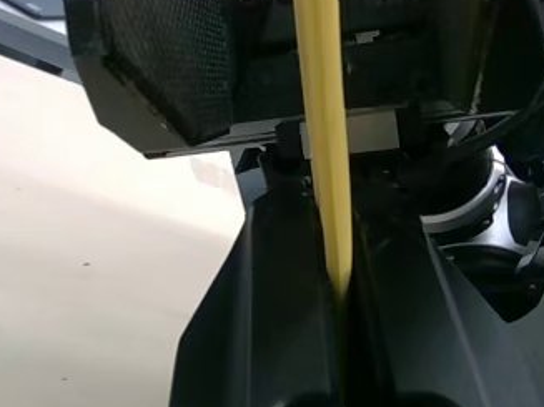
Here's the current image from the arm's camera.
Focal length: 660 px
### I want to know how far the spot at (125, 328) is from the camera. In centimeters, please. Format: JSON
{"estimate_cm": 34.7}

### Between the spot at (147, 286) and the spot at (393, 293), which is nearer the lens? Format: JSON
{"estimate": "spot at (393, 293)"}

### Figure out whether the spot at (42, 37) or the spot at (152, 296) is nearer the camera. Format: JSON
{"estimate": "spot at (152, 296)"}

### The spot at (393, 293) from the spot at (147, 286), distance in centimeters? Format: JSON
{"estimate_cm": 33.3}

### closest to cam between the spot at (75, 387) and the spot at (489, 105)? Format: JSON
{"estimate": "spot at (489, 105)"}

### how far away is the spot at (125, 328) from the spot at (489, 105)
In centimeters, please. Format: JSON
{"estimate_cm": 29.2}

### Report the point-to-point distance between the spot at (152, 296) and the spot at (42, 37). In centimeters, please. Format: JSON
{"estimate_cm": 55.3}

